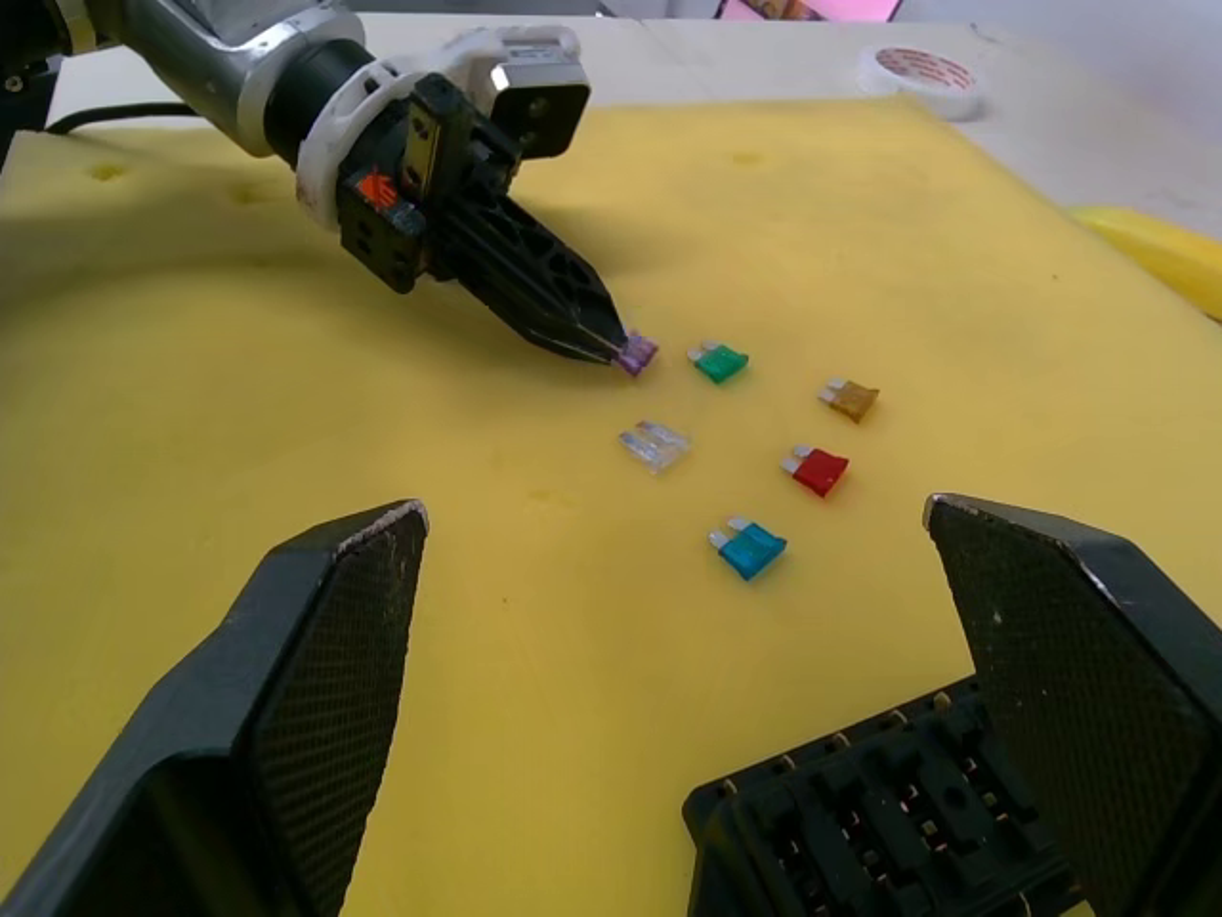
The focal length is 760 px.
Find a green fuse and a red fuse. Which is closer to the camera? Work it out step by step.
Green fuse: pixel (715, 358), depth ≈ 29.5 cm
Red fuse: pixel (816, 469), depth ≈ 26.1 cm
Comparison: 26.1 < 29.5
Closer to the camera: red fuse
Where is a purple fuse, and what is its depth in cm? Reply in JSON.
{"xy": [638, 352], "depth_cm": 28.8}
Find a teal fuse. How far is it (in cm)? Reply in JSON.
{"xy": [753, 545], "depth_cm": 23.1}
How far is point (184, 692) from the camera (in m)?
0.060
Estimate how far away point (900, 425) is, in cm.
28.8
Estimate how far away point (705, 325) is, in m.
0.314
